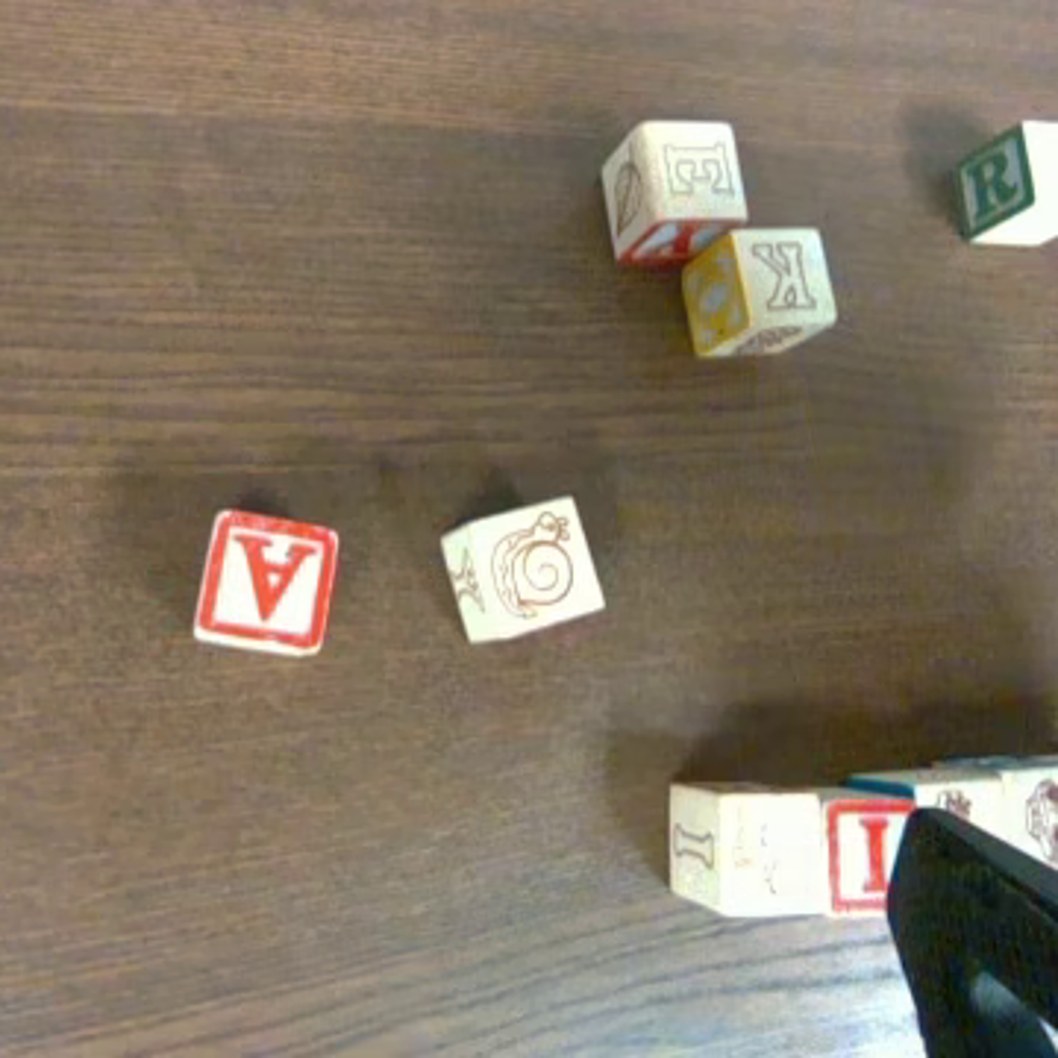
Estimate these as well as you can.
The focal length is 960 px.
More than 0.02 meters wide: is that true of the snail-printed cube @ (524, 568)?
yes

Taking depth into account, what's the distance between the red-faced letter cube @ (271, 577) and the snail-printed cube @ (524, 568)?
0.064 meters

